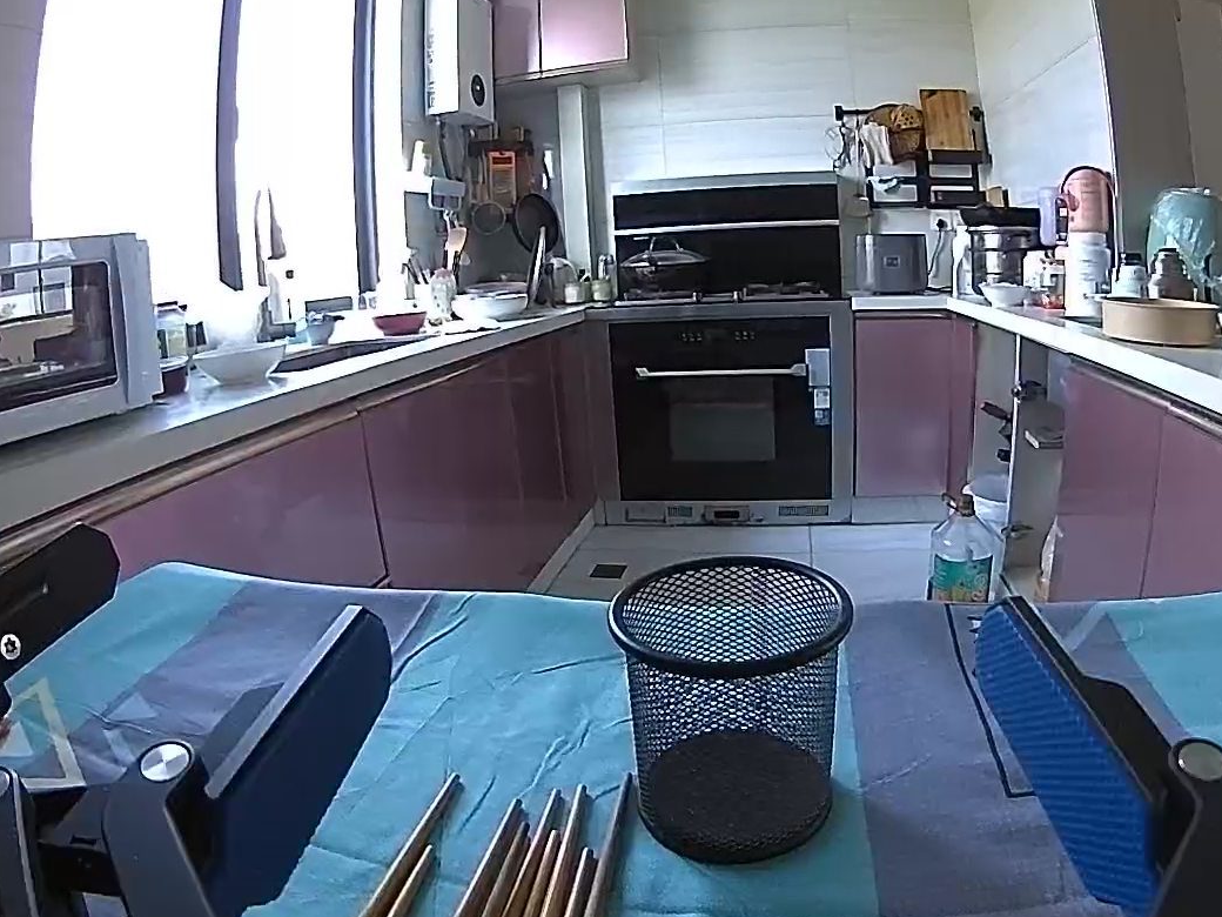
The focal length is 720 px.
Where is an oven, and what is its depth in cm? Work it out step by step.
Position in the image: (730, 401)
Endpoints: (610, 411), (851, 411)
Apparent size = 851 - 610 = 241 px
Real size ~ 84.1 cm
Distance from the camera = focal length * real size / apparent size = 720 * 84.1 / 241 = 251.3 cm
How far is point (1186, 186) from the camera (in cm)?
147.4
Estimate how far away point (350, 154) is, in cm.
223.0
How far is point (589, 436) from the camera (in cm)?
257.0
